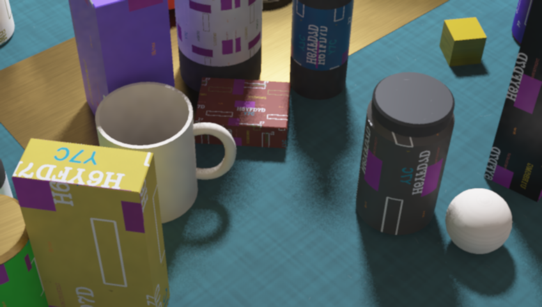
How far back from the lens is the jar near (404,152)? Give it in cm. Leave out the unit.
70.6
How far back from the lens is the mug near (156,123)? Give it in cm. Leave out the unit.
81.0
How far back from the lens is the spot at pixel (502,93)? Give it in cm. Leave out the unit.
92.4
How far back from the lens is the spot at pixel (420,131)? Give it in cm. Leave out the unit.
69.2
How far back from the lens is the ball near (479,220)? Give it in cm. Leave out the unit.
73.5
